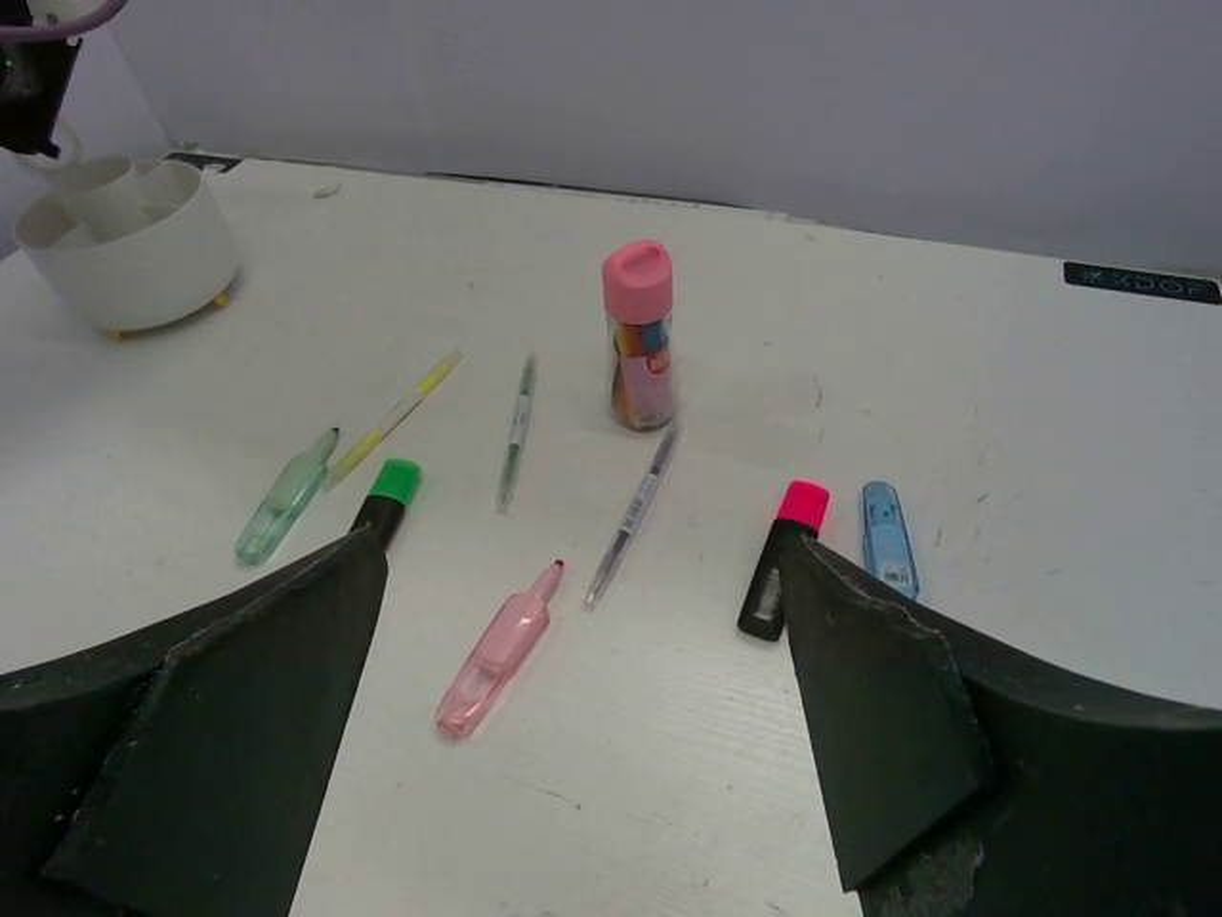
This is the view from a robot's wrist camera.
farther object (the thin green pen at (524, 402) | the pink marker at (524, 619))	thin green pen
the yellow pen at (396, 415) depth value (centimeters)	54.6
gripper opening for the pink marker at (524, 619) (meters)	0.027
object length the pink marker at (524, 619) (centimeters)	11.5
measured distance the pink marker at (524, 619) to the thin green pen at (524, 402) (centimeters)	18.7
